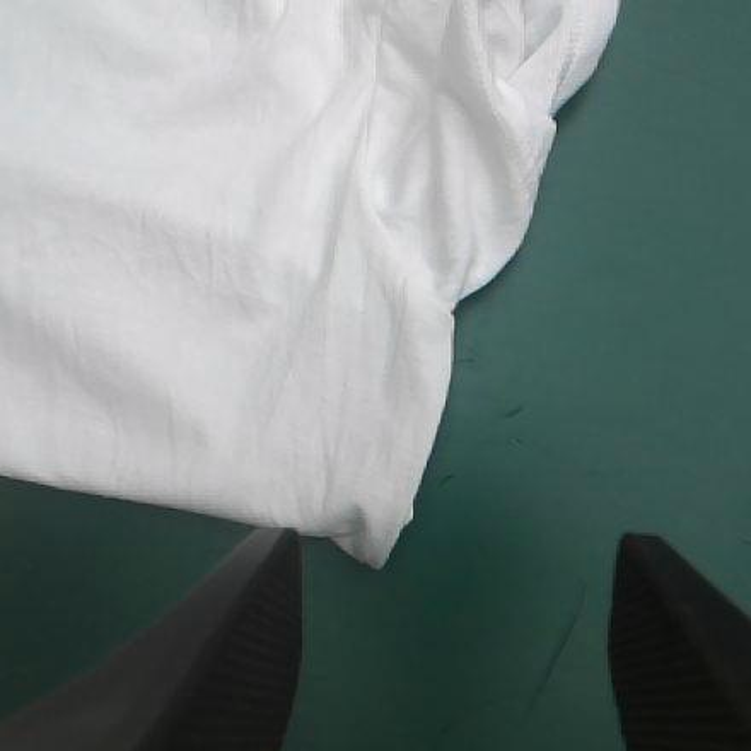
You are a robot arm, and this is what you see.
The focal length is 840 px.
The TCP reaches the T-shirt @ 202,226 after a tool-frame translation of eight centimetres left, two centimetres up and eighteen centimetres forward.
